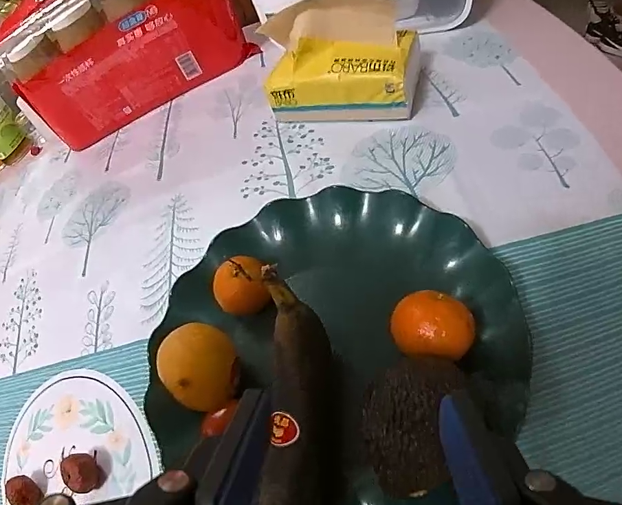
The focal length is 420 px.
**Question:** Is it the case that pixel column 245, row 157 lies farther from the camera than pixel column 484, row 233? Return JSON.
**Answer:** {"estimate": true}

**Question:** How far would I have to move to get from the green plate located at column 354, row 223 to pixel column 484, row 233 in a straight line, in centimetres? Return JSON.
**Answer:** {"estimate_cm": 9.2}

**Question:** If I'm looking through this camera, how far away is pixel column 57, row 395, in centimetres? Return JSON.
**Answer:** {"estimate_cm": 30.7}

